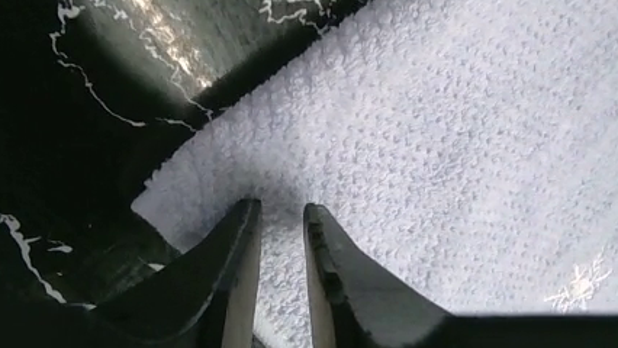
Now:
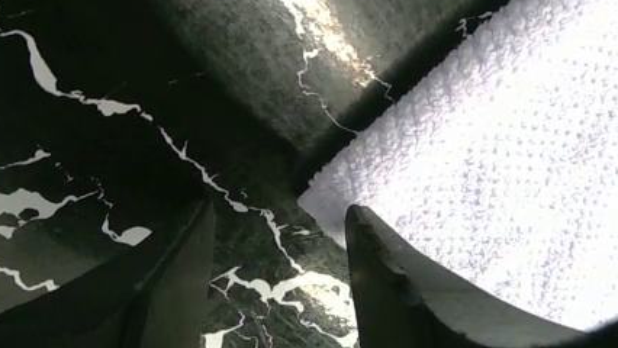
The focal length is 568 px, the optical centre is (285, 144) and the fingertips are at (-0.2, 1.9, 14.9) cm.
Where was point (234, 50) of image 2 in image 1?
out of view
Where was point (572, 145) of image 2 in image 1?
[433, 164]
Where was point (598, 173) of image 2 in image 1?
[456, 197]
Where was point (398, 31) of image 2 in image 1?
[186, 1]
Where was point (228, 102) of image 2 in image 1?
out of view
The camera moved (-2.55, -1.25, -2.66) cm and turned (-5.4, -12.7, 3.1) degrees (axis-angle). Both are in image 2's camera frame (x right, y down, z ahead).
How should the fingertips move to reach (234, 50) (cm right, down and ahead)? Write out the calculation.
Same point in image 1: out of view, so can't triangulate
Depth ≈ 13.5 cm
Right of the camera = (x - centre x) * depth / focal length = (234 - 285) * 13.5 / 568 = -1.2 cm
Down from the camera = (y - centre y) * depth / focal length = (50 - 144) * 13.5 / 568 = -2.2 cm
Offset = (right, down, depth) - fingertips = (-1.2, -2.2, 13.5) - (-0.2, 1.9, 14.9) = (-1.0, -4.1, -1.4) cm
If I closed now, would that point be between the fingertips? no
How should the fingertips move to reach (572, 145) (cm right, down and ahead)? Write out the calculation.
Same point in image 1: (433, 164)
Lens distortion: small
Without the rotation = (433, 164) rotated by (5.4, 12.7, -3.1) degrees = (578, 97)
Parallax in y = 97 - 145 = -48 px
Pixels from centre = 97 - 144 = -47 px
Depth = (focal length * move down - pixels from centre * move ahead) / parallax = (568 * (-1.25) - (-47) * (-2.66)) / (-48) = (-710 - 125.02) / (-48) = -835.02 / (-48) = 17.4 cm
Right of the camera = (x - centre x) * depth / focal length = (572 - 285) * 17.4 / 568 = 8.8 cm
Down from the camera = (y - centre y) * depth / focal length = (145 - 144) * 17.4 / 568 = 0.0 cm
Offset = (right, down, depth) - fingertips = (8.8, 0.0, 17.4) - (-0.2, 1.9, 14.9) = (9.0, -1.9, 2.5) cm
If I closed now, would that point be between the fingertips? no
